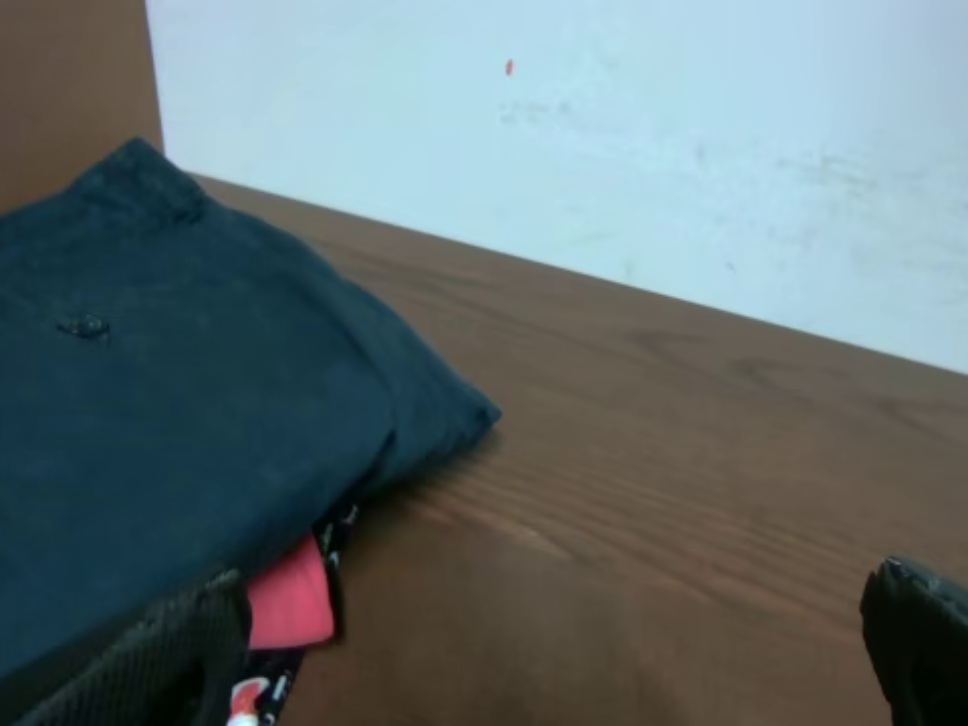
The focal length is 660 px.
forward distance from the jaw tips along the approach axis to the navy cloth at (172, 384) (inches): 5.5
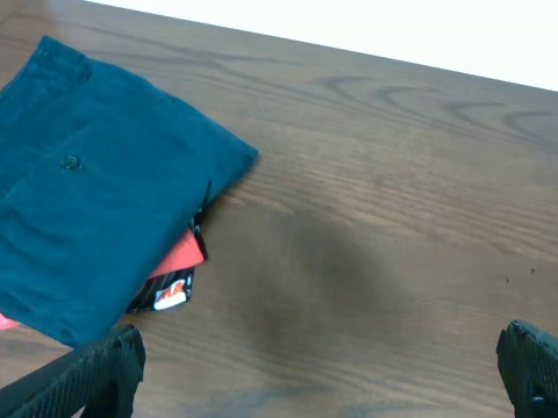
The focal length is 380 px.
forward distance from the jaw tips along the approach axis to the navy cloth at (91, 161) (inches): 10.0
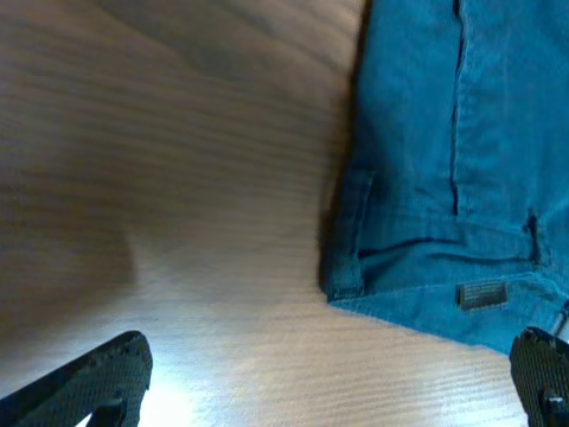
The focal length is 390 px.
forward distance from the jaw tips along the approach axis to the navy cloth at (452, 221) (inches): 3.6
